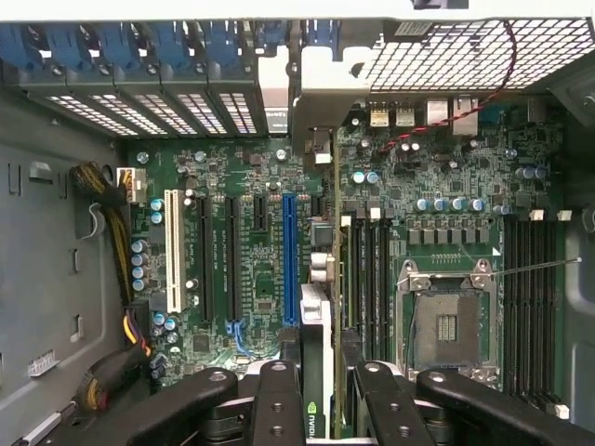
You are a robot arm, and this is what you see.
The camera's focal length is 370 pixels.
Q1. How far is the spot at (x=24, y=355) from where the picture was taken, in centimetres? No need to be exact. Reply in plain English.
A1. The spot at (x=24, y=355) has a depth from the camera of 17 centimetres.

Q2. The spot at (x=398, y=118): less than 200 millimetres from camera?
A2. No.

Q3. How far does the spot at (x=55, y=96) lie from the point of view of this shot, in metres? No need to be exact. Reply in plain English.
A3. From the lens, the spot at (x=55, y=96) is about 0.17 metres away.

